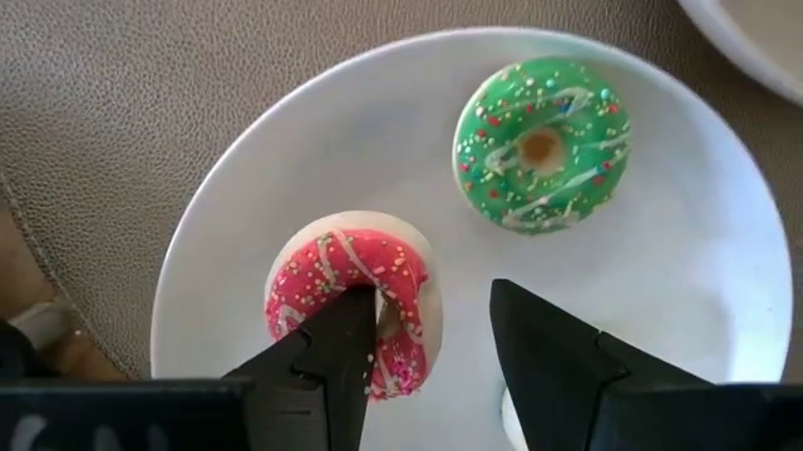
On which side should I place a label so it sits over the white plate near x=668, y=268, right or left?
Right.

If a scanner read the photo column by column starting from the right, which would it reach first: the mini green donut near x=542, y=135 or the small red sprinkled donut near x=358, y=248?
The mini green donut.

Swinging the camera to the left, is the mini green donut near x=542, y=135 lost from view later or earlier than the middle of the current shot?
Earlier.

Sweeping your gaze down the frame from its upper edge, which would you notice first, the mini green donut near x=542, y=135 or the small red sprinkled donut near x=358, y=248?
The mini green donut.

